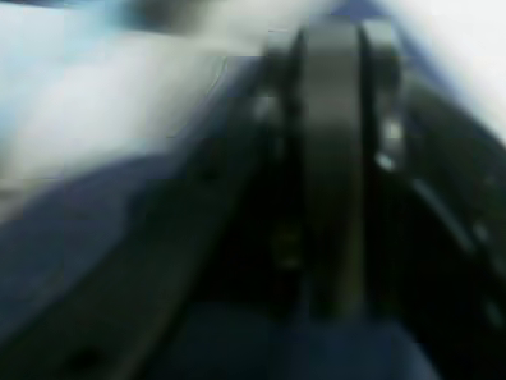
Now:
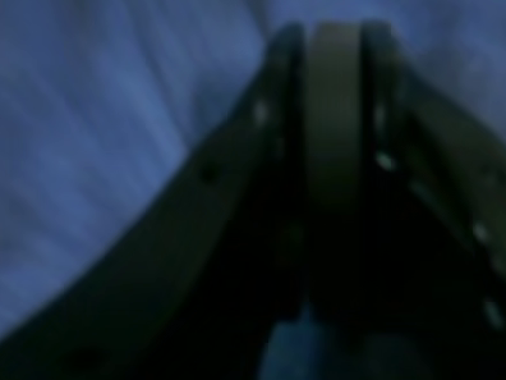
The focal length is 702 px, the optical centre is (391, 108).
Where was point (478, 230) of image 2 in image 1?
on the gripper
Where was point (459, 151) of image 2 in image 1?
on the gripper
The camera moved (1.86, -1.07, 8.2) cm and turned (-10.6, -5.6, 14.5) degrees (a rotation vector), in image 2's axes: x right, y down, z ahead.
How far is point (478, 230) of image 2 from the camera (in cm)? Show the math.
In image 1: it moves with the camera, so can't triangulate
Depth ≈ 7.1 cm
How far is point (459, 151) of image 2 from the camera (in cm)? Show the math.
In image 1: it moves with the camera, so can't triangulate
Depth ≈ 8.4 cm
